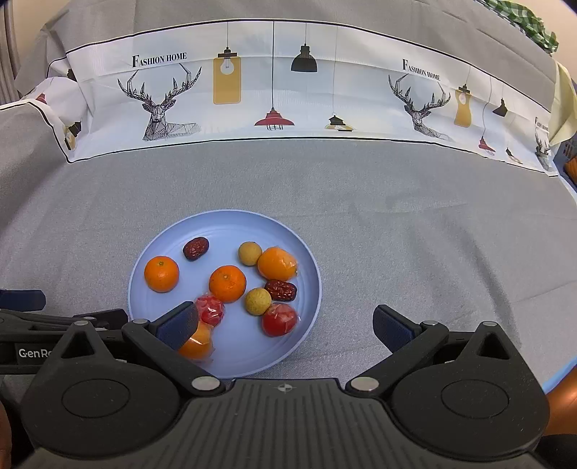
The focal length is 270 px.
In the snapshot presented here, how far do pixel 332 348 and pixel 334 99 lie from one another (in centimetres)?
53.2

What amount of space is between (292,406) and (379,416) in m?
0.019

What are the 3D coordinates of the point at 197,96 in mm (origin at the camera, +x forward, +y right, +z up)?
(511, -196, 321)

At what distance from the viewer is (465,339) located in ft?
0.244

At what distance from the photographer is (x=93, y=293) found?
0.851ft

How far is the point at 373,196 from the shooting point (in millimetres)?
401

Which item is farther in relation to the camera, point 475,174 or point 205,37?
point 475,174

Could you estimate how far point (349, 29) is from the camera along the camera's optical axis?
451 mm

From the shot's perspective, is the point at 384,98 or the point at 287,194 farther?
the point at 384,98

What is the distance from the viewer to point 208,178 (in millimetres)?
406

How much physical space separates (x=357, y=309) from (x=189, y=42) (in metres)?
0.606

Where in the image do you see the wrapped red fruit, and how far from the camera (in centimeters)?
(279, 319), 24.1 centimeters

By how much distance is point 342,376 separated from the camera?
232 mm

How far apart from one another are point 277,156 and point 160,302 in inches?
12.19

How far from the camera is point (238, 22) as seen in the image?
0.430m

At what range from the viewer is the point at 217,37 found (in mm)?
445

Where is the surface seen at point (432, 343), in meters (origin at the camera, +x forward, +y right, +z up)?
(0.073, 0.047, -0.032)

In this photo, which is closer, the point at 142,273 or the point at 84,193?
the point at 142,273
